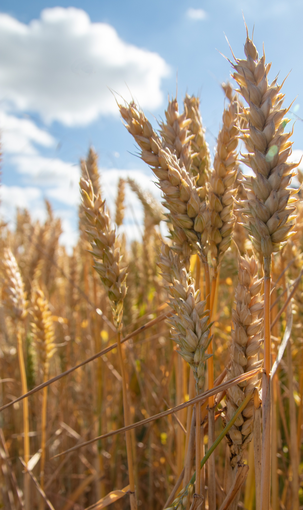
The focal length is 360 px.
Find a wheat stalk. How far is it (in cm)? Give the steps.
Pixel: (264, 195)
Edges: (246, 27), (268, 505)
Apparent span = √((268 - 246)² + (505 - 27)²) = 479 px
Physical span ≈ 20.2 cm
Distance from the camera = focal length · physical span / apparent span = 360 · 20.2 / 479 = 15.2 cm
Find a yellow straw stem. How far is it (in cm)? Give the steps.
Pixel: (43, 433)
Edges: (41, 507), (46, 373)
Apparent span = √((46 - 41)² + (507 - 373)²) = 134 px
Physical span ≈ 11.0 cm
Distance from the camera = focal length · physical span / apparent span = 360 · 11.0 / 134 = 29.6 cm
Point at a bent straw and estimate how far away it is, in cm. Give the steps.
Pixel: (172, 410)
Edges: (51, 457), (261, 370)
Apparent span = √((261 - 51)² + (457 - 370)²) = 227 px
Physical span ≈ 9.8 cm
Distance from the camera = focal length · physical span / apparent span = 360 · 9.8 / 227 = 15.5 cm
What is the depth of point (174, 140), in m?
0.202
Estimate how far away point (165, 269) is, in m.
0.193
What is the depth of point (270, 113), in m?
0.154
